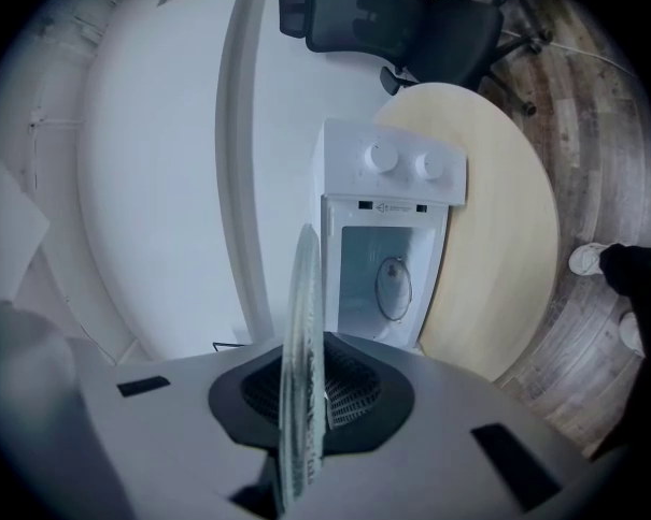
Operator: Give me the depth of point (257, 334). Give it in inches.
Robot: I'd estimate 52.5 inches.
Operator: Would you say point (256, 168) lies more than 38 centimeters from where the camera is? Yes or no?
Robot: yes
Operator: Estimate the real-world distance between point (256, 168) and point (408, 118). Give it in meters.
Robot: Estimated: 0.816 meters.
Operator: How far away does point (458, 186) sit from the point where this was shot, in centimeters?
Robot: Maybe 21.0 centimeters.
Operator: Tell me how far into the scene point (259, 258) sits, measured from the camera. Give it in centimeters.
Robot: 106.6 centimeters or so.
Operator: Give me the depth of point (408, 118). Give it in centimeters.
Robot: Around 32.4 centimeters.
